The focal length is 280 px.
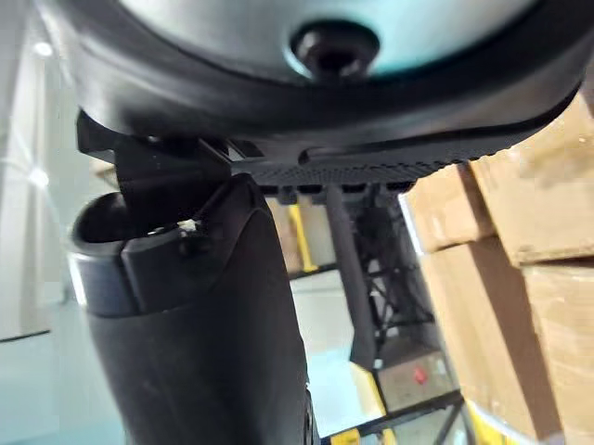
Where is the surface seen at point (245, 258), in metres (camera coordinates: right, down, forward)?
(-0.013, 0.007, 0.064)

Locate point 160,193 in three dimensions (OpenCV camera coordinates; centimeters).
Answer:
(-3.3, -0.8, 6.6)

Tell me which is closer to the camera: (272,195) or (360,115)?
(360,115)

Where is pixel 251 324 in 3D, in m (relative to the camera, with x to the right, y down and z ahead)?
(-0.012, 0.023, 0.065)

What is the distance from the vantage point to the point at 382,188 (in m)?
0.113

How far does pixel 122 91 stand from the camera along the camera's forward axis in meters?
0.052

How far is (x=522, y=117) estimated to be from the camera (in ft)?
0.200

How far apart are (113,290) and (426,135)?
6.9cm

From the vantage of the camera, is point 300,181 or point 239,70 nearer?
point 239,70

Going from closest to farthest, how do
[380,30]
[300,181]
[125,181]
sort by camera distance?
[380,30]
[125,181]
[300,181]

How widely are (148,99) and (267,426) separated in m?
0.078

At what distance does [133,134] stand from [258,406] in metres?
0.069

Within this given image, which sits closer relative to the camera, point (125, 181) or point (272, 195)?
point (125, 181)

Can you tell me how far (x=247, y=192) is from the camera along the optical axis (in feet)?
0.230

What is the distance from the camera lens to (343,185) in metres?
0.117

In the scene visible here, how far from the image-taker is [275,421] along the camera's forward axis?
0.235ft

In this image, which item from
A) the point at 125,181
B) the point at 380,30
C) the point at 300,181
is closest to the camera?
the point at 380,30

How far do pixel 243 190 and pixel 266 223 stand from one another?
0.013m

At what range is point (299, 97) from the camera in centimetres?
5.5

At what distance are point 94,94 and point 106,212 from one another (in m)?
0.027

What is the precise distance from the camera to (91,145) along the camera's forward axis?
74 mm

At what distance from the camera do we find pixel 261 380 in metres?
0.067

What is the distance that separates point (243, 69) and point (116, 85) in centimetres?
2.3
